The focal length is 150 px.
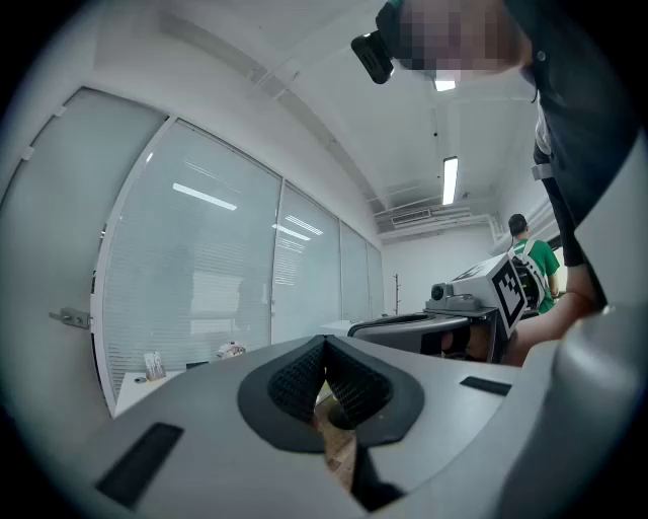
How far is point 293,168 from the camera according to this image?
5.071 ft

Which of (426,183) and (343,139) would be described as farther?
(426,183)

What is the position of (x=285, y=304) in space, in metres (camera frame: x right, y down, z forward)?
(-0.336, 0.374, 1.248)

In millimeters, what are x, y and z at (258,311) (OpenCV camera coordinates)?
(-489, 380, 1054)

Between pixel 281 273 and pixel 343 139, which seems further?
pixel 343 139

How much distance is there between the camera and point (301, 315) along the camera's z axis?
1.377 meters

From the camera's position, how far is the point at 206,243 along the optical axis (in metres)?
0.821

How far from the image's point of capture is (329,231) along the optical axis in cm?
197.9

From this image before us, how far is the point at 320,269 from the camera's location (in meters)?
1.713

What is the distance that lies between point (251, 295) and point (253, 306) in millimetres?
84

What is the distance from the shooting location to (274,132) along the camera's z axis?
1.360 m

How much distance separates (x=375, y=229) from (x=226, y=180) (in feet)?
11.124

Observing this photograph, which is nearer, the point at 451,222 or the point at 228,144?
the point at 228,144

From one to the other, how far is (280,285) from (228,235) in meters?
0.570

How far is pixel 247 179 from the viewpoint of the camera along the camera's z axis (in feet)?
3.617

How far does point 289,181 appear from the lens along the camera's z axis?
4.837ft

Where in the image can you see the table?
(136, 393)

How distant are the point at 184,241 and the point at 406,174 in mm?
3454
